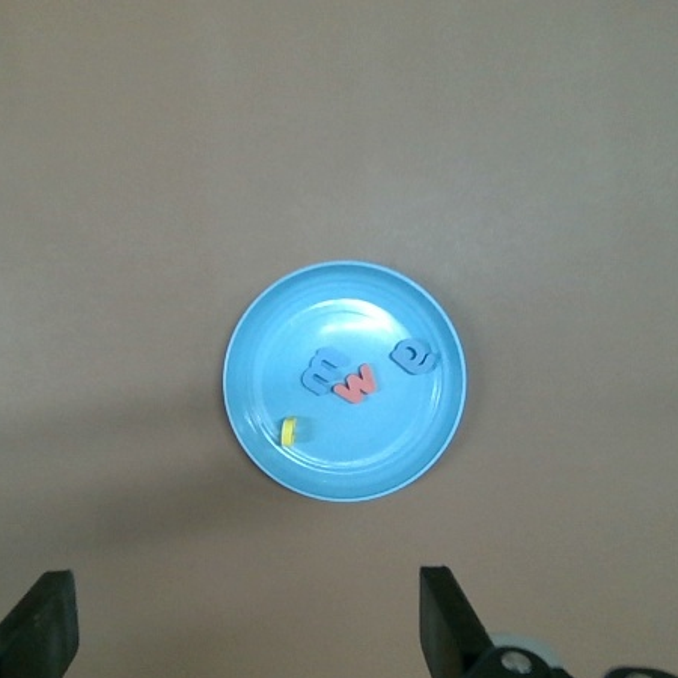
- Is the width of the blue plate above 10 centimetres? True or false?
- True.
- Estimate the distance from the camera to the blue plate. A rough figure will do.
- 50 centimetres.
